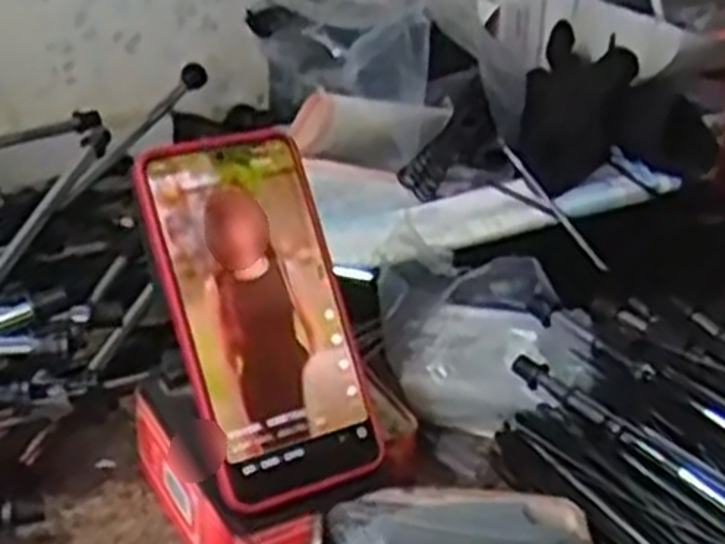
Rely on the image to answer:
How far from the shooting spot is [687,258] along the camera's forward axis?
72.2 cm

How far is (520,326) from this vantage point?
597mm

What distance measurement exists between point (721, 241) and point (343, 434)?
1.309ft

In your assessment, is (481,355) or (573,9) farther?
(573,9)

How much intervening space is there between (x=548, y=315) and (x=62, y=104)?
42.1 centimetres

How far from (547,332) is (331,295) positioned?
0.17 meters

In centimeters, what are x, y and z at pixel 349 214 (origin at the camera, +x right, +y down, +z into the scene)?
(-0.9, -4.1, 73.9)

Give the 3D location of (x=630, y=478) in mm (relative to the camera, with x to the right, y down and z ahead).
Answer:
(136, 105, 518)

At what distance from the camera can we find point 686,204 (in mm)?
757

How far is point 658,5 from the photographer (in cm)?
79.7

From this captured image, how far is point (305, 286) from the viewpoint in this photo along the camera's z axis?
18.73 inches

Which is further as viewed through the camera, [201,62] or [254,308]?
[201,62]

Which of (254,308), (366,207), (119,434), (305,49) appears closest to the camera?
(254,308)

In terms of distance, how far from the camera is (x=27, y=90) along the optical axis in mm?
776

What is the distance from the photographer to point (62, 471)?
54.8 centimetres

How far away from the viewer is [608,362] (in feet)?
1.85

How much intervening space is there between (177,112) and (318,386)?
18.19 inches

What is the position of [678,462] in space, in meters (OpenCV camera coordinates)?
(0.159, 0.096, 0.511)

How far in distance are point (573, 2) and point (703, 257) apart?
0.862 feet

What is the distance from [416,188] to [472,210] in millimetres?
54

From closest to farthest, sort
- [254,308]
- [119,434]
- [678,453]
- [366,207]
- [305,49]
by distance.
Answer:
[254,308]
[678,453]
[119,434]
[366,207]
[305,49]

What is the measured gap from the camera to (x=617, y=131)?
0.76 m
